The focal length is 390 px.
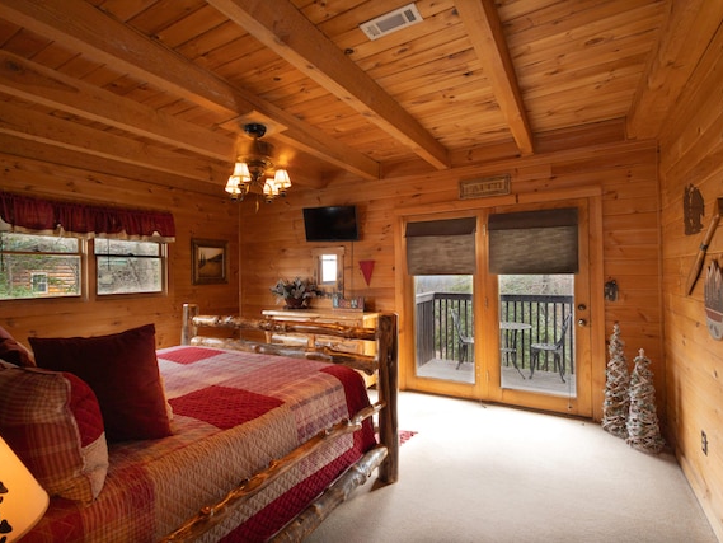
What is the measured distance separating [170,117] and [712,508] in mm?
4088

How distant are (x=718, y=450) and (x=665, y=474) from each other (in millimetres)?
723

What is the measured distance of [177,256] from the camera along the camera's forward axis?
475 cm

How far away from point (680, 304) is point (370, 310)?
275 cm

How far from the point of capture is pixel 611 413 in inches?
127

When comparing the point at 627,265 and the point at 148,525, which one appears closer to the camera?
the point at 148,525

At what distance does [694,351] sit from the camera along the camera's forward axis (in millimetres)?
2423

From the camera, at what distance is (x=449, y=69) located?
238cm

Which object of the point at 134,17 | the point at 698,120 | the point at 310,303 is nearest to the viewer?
the point at 134,17

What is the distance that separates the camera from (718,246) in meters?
1.95

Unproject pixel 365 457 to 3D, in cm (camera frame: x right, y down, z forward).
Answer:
(2, 109, 229)

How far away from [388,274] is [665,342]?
8.24 feet

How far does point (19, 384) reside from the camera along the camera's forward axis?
1.03 m

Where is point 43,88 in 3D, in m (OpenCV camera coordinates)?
(-1.82, -1.05, 2.18)

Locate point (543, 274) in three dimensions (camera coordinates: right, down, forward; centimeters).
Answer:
(165, 2, 361)

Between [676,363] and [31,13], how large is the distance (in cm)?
413

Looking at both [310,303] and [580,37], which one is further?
[310,303]

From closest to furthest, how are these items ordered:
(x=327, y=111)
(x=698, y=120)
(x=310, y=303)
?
(x=698, y=120) < (x=327, y=111) < (x=310, y=303)

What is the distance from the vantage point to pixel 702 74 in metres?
2.09

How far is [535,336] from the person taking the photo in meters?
3.83

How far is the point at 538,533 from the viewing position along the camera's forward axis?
2.03m

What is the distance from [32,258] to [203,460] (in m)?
3.40

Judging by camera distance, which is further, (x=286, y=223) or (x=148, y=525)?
(x=286, y=223)
